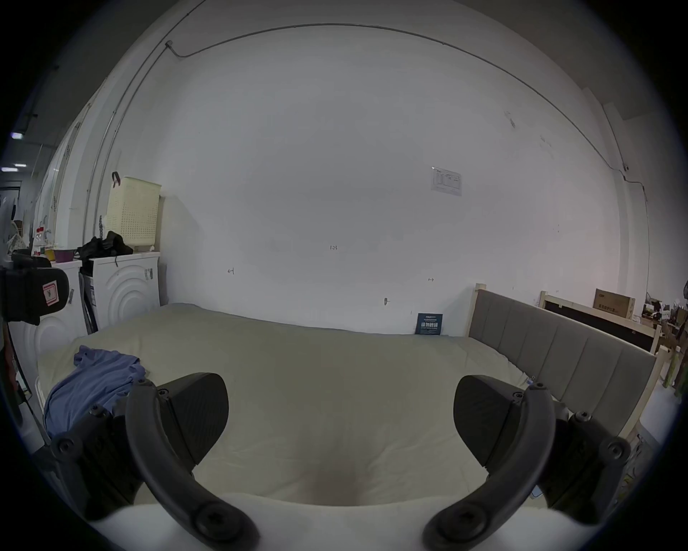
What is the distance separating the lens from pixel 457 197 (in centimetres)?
114.2

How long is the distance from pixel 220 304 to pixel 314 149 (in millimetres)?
1180

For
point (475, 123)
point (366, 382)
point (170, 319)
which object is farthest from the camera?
point (475, 123)

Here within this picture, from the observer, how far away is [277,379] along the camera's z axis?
61.5 cm

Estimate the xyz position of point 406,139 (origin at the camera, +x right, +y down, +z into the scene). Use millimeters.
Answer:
(407, -882, 1091)

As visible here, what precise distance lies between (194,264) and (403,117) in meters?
1.757

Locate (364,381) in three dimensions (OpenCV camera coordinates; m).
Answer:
(0.074, 0.377, 0.670)

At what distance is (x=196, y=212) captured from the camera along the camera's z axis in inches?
44.70

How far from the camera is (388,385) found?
2.131ft

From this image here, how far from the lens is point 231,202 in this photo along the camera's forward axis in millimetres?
1132

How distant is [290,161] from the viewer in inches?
43.53

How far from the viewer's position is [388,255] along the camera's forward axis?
1.185m

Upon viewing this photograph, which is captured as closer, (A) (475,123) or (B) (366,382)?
(B) (366,382)

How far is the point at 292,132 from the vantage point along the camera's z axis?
42.43 inches

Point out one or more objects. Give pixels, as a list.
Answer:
- crumpled shirt (92, 377)

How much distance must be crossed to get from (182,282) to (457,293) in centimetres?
194.0

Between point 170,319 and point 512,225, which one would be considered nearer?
point 170,319

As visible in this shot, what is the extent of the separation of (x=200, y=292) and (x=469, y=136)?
2250 mm
